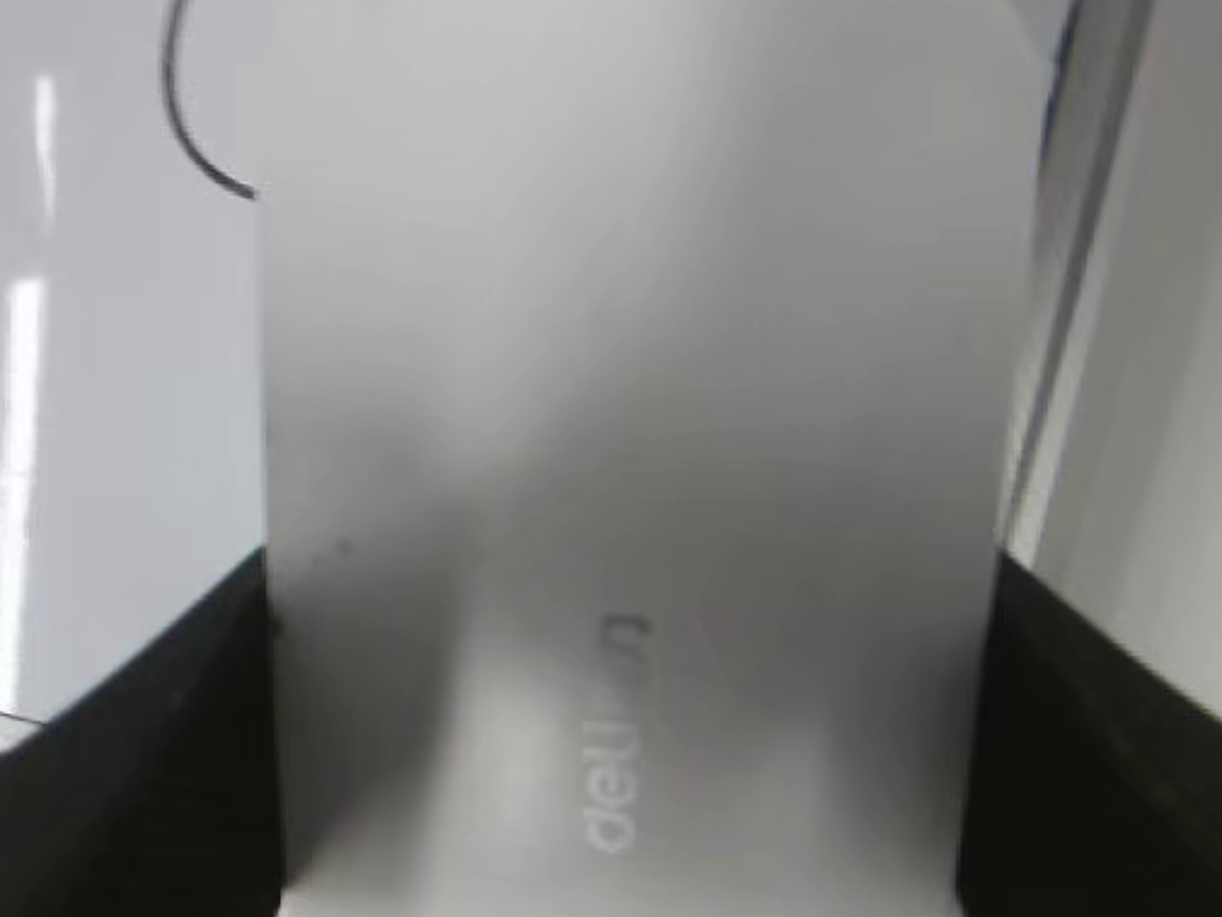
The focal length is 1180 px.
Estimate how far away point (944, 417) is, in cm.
9.4
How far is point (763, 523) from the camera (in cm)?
9.5
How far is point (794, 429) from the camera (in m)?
0.09
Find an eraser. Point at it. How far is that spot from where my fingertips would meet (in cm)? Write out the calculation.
Where the fingertips would meet: at (615, 616), depth ~ 12.1 cm
Eraser: at (635, 460), depth ~ 9.4 cm
Ahead = object depth - fingertip depth = 9.4 - 12.1 = -2.7 cm
Right of the fingertips ~ 0.2 cm
Down from the fingertips ~ -1.8 cm
Distance = sqrt(ahead**2 + right**2 + down**2) = sqrt((-2.7)**2 + 0.2**2 + (-1.8)**2) = 3.3 cm
